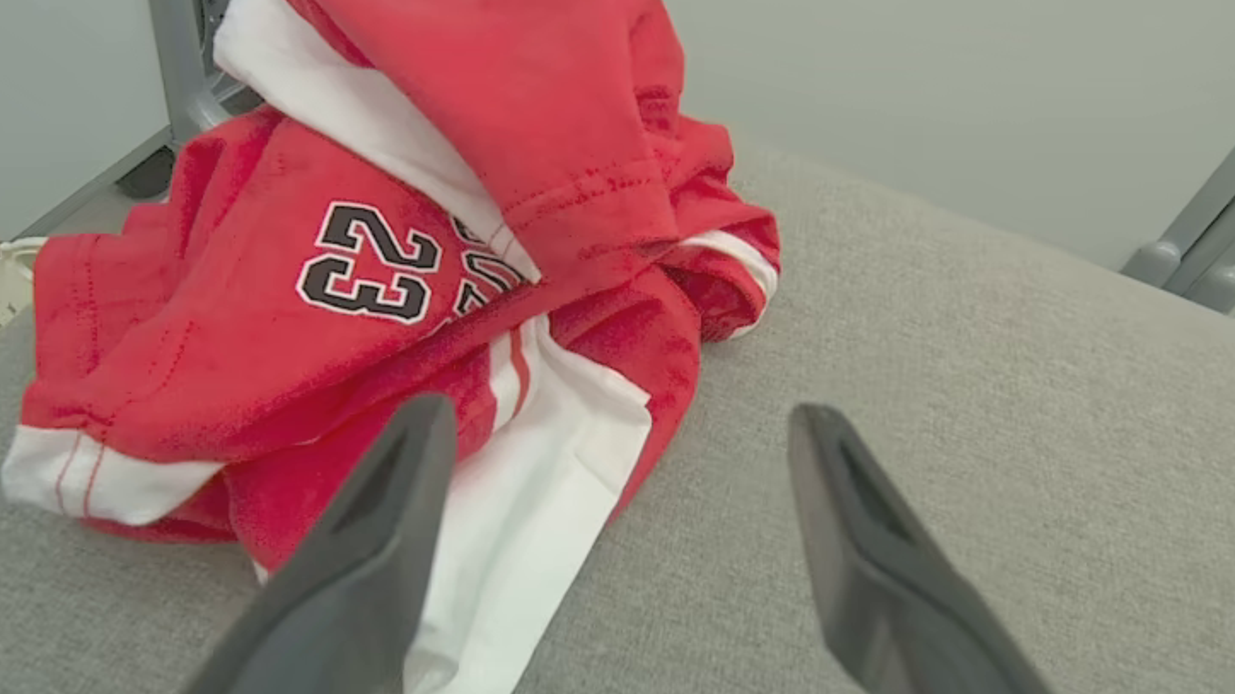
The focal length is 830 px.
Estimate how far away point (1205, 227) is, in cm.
74.3
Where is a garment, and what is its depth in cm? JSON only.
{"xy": [493, 87], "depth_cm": 19.7}
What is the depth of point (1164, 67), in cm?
67.2
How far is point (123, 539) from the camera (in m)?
0.225
